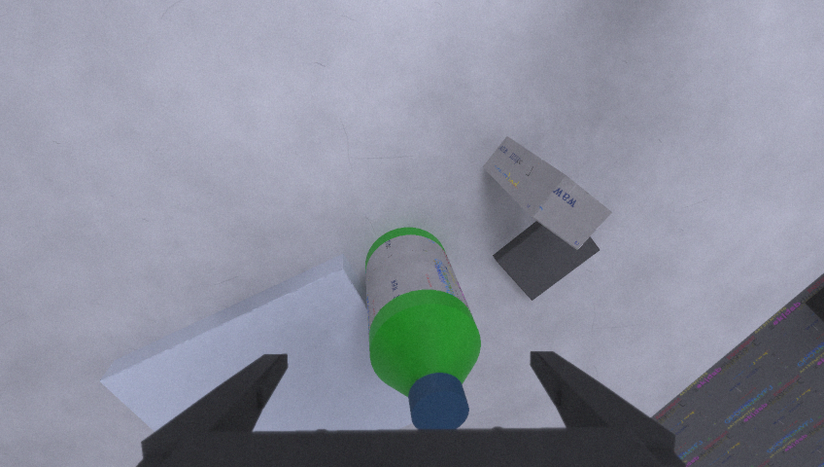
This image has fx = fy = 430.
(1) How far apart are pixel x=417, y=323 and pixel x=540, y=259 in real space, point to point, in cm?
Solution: 16.1
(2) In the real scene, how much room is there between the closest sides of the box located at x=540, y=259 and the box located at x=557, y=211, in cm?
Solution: 3.0
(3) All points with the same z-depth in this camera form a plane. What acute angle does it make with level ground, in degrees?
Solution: 26
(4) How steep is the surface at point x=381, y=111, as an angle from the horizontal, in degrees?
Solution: 0
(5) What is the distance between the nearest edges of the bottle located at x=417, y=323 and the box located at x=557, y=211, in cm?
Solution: 6.7
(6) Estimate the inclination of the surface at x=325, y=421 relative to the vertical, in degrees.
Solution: 90
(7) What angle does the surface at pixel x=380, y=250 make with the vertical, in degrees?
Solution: 0
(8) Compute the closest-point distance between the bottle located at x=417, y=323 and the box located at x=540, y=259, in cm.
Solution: 4.0
